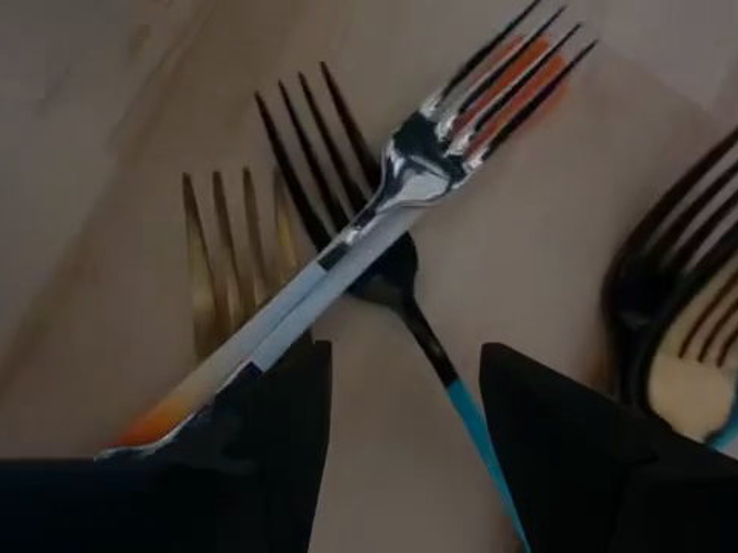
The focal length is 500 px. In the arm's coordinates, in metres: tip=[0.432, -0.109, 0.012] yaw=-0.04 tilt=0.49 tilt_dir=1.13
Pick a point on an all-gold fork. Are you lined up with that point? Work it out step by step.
All-gold fork: pixel (225, 269)
Spot straight below the gripper: (397, 364)
Gap right in the image: about -0.041 m
Gap up in the image: about 0.022 m
Image right, in the arm's axes = (cos(yaw), sin(yaw)) = (cos(-0.04), sin(-0.04)) = (0.999, -0.040)
Image up, in the arm's axes = (-sin(yaw), cos(yaw)) = (0.040, 0.999)
Move = gap right * image right + gap up * image up = -0.041 * (0.999, -0.040) + 0.022 * (0.040, 0.999) = (-0.040, 0.024) m
Goal = tip + move = (0.432, -0.109) + (-0.040, 0.024) = (0.392, -0.085) m
Length of the move = sqrt((-0.040)^2 + 0.024^2) = 0.047 m
Lined up (within 0.02 m)? 0.047 >= 0.02, so no
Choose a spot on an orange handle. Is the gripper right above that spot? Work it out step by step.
Orange handle: pixel (160, 420)
Spot straight below the gripper: (397, 364)
Gap right in the image: about -0.053 m
Gap up in the image: about -0.010 m
Image right, in the arm's axes = (cos(yaw), sin(yaw)) = (cos(-0.04), sin(-0.04)) = (0.999, -0.040)
Image up, in the arm's axes = (-sin(yaw), cos(yaw)) = (0.040, 0.999)
Move = gap right * image right + gap up * image up = -0.053 * (0.999, -0.040) + (-0.010) * (0.040, 0.999) = (-0.053, -0.008) m
Goal = tip + move = (0.432, -0.109) + (-0.053, -0.008) = (0.379, -0.117) m
Length of the move = sqrt((-0.053)^2 + (-0.008)^2) = 0.054 m
Lined up (within 0.02 m)? 0.054 >= 0.02, so no
